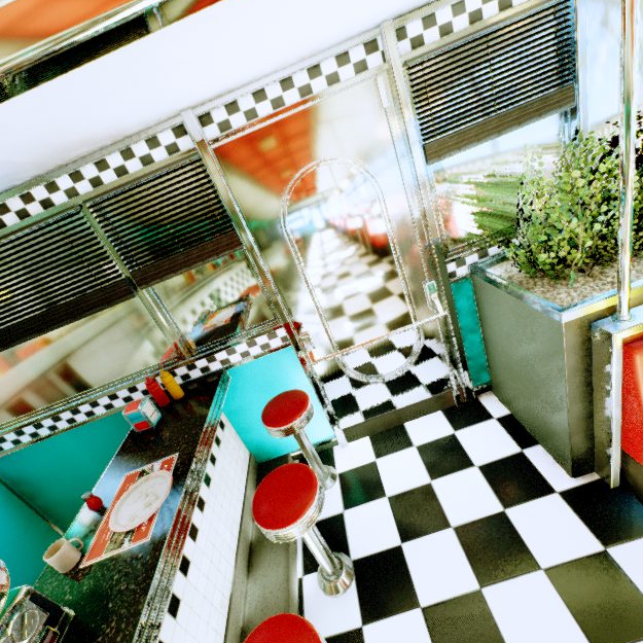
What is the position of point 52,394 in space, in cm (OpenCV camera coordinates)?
(-207, 56, 254)

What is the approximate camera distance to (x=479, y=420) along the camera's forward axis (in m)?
2.65

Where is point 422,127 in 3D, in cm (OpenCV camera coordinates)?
(62, -119, 201)

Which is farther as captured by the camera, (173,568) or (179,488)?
(179,488)

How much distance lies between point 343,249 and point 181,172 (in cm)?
111

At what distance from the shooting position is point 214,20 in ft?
3.48

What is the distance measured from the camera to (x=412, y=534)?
82.7 inches

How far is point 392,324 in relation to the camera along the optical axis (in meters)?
2.53

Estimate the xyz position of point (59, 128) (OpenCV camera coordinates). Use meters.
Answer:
(-1.11, -0.82, 1.38)

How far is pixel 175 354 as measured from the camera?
2.50 meters

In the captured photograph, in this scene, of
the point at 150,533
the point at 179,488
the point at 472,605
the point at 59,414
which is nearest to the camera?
the point at 150,533

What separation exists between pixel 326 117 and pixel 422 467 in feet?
8.07

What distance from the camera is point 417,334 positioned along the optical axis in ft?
8.34

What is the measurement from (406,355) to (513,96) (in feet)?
5.94

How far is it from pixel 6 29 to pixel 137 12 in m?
0.31

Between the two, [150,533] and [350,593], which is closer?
[150,533]

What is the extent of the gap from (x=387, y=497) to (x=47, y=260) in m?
2.81

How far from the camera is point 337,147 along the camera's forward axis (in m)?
1.98

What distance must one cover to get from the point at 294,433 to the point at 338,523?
2.44 feet

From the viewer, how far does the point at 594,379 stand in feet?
5.64

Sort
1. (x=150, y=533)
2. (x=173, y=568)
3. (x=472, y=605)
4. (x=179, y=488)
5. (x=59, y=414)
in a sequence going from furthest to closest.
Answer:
1. (x=59, y=414)
2. (x=472, y=605)
3. (x=179, y=488)
4. (x=150, y=533)
5. (x=173, y=568)

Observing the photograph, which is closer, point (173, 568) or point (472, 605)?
point (173, 568)

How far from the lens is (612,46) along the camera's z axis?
1924 mm
